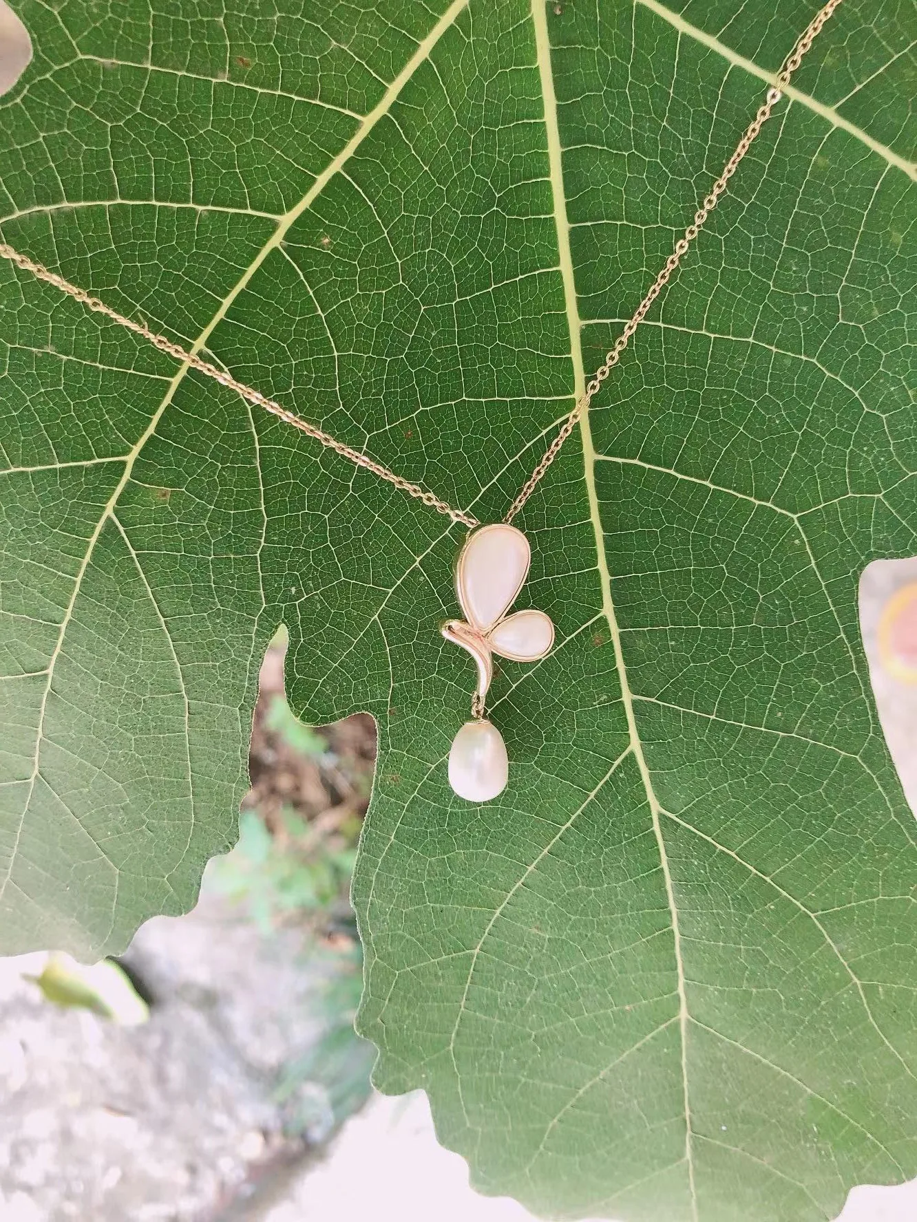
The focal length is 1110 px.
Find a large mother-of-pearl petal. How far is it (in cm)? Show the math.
Location: (491, 573)
Edges: (474, 627), (505, 523)
Span in the image = √((505 - 474)² + (627 - 523)²) = 109 px
Real span ≈ 1.1 cm
Depth = focal length × real span / span in the image = 1110 × 1.1 / 109 = 11.2 cm
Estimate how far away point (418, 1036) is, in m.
0.130
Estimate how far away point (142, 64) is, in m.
0.099
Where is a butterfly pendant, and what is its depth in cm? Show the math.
Location: (487, 638)
Edges: (477, 799), (502, 523)
Span in the image = √((502 - 477)² + (799 - 523)²) = 277 px
Real span ≈ 2.9 cm
Depth = focal length × real span / span in the image = 1110 × 2.9 / 277 = 11.6 cm
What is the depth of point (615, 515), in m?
0.117
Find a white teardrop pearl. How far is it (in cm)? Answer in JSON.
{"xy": [478, 762], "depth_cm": 11.8}
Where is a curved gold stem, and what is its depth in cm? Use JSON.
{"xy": [474, 650], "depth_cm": 11.8}
